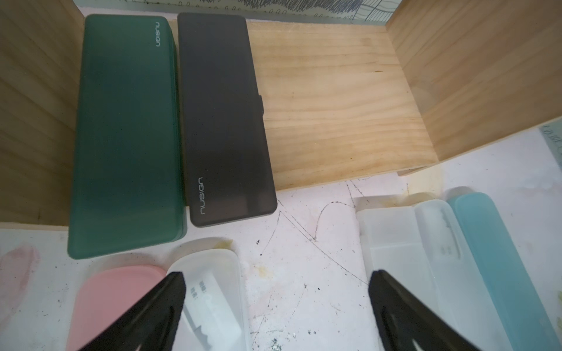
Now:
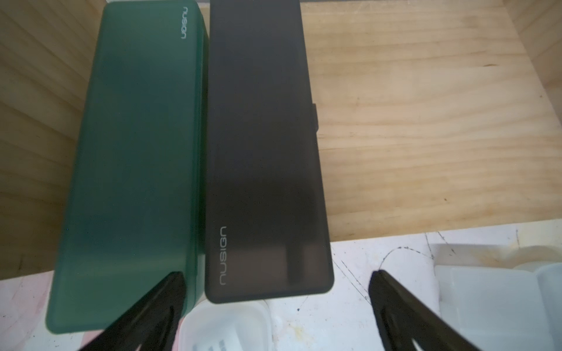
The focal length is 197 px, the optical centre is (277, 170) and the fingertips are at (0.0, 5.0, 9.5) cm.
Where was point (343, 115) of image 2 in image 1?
[283, 104]
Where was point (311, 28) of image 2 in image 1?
[257, 41]
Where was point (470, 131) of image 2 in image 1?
[366, 114]
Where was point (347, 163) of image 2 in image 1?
[286, 137]
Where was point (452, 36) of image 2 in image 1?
[354, 51]
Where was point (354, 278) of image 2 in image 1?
[301, 227]
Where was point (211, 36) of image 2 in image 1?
[180, 45]
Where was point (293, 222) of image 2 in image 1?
[249, 174]
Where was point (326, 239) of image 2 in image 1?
[272, 185]
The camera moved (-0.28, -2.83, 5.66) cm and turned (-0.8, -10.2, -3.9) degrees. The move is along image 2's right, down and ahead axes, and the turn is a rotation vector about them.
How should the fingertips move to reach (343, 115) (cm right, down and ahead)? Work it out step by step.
Match in image 1: (283, 104)
Lens distortion: small, but non-square pixels can throw off triangulation
Estimated depth ≈ 15.5 cm
Right of the camera ≈ 5.2 cm
Down from the camera ≈ -4.1 cm
Offset = (right, down, depth) − fingertips = (5.2, -4.1, 15.5) − (0.0, 5.0, 9.5) = (5.2, -9.1, 6.0) cm
Would the fingertips close on that exact spot? no
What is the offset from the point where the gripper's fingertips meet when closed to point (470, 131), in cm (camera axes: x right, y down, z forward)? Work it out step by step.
Match in image 1: (366, 114)
Lens distortion: small
Without the rotation = (366, 114) rotated by (0.8, 10.2, 3.9) degrees = (417, 113)
Shift in x = 417 − 470 = -53 px
Pixels from centre = 417 − 277 = 140 px
Depth = (focal length × move right − pixels from centre × move ahead) / shift = (197 × (-0.28) − 140 × 5.66) / (-53) = (-55.16 − 792.4) / (-53) = -847.56 / (-53) = 16.0 cm
Right of the camera ≈ 15.7 cm
Down from the camera ≈ -3.0 cm
Offset = (right, down, depth) − fingertips = (15.7, -3.0, 16.0) − (0.0, 5.0, 9.5) = (15.7, -8.0, 6.5) cm
Would the fingertips close on that exact spot? no
